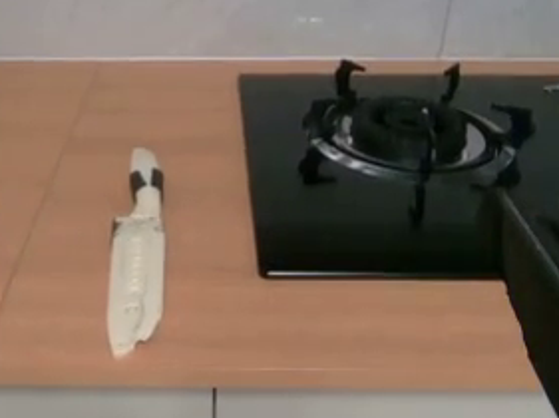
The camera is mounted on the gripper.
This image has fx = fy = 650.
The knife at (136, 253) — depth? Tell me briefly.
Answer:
In camera coordinates, the knife at (136, 253) has a depth of 18 inches.
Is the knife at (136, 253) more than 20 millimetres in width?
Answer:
yes
